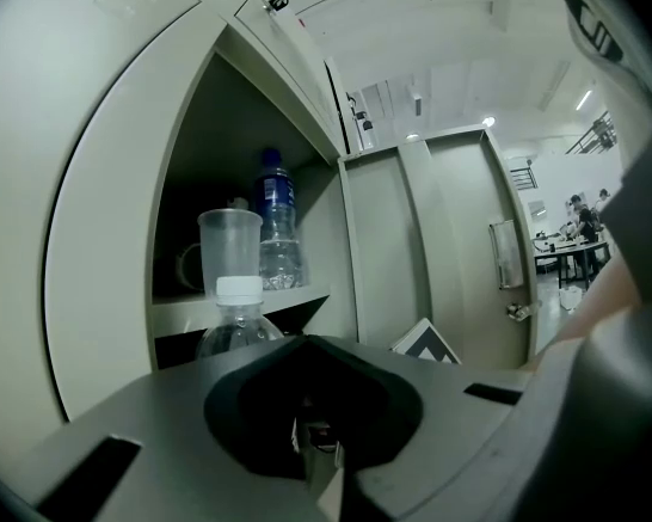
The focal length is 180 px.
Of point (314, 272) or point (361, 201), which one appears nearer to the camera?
point (361, 201)

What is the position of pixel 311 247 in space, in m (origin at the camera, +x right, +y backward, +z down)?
(-0.026, -0.315, -0.023)

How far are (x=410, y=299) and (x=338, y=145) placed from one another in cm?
27.0

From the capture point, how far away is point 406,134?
3836 millimetres

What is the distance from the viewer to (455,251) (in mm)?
217

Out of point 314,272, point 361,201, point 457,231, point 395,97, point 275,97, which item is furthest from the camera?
point 395,97

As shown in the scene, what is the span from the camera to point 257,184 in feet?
0.79

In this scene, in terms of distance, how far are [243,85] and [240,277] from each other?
0.716 feet

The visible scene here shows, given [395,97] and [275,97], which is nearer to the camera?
[275,97]

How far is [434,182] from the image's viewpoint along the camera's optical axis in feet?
0.74

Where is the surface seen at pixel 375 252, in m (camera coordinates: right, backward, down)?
(0.073, -0.263, -0.012)

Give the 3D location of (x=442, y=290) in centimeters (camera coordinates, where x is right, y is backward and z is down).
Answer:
(15.4, -22.0, 4.1)

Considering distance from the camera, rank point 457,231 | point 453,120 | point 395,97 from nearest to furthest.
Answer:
point 457,231 → point 395,97 → point 453,120

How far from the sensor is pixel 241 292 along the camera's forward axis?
0.10 m

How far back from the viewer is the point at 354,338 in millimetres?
271

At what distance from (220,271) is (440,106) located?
533.7 cm

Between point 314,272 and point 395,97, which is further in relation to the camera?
point 395,97

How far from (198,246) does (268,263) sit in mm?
140

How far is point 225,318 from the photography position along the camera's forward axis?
9.5 cm

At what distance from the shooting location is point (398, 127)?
3652 millimetres

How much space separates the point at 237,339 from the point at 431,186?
0.931 feet

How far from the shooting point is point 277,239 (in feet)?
0.78

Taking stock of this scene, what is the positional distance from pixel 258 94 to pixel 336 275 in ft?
0.91
